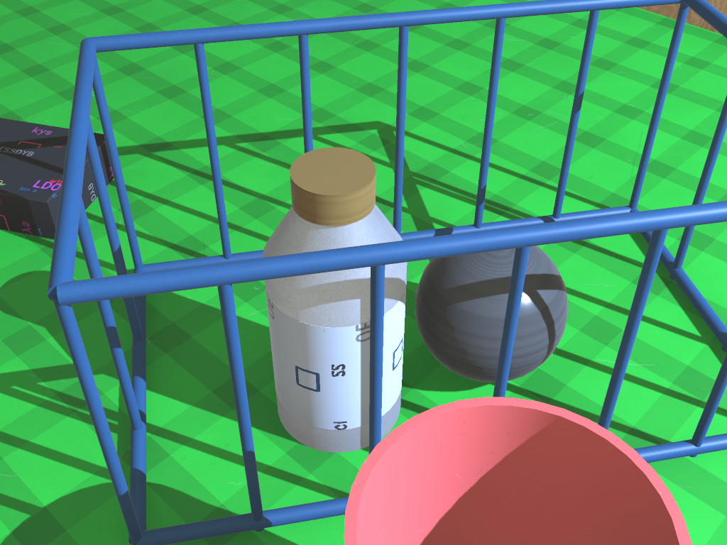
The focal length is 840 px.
The ball @ (478, 311) from the bottle @ (333, 306), distance? Round it. -> 0.07 m.
Who is nearer to the camera, the bottle @ (333, 306) or the spot at pixel (709, 327)? -> The bottle @ (333, 306).
Can you tell if the ball @ (478, 311) is closer to the camera than the spot at pixel (128, 256)? -> Yep.
Would the spot at pixel (236, 540) be more than 0.18 m from the camera in this shot? -> Yep.
Between the spot at pixel (463, 506) and the spot at pixel (113, 407), what's closest to the camera? -> The spot at pixel (463, 506).
From the camera's point of view, which is nearer: the spot at pixel (260, 12) or the spot at pixel (547, 516)? -> The spot at pixel (547, 516).
What is the Euclidean distance between the spot at pixel (113, 407) and the spot at pixel (236, 540)? Round it. -> 0.09 m.
What is the true 3D distance from the spot at pixel (128, 256) to the spot at pixel (463, 506)? Round it. -> 0.26 m.
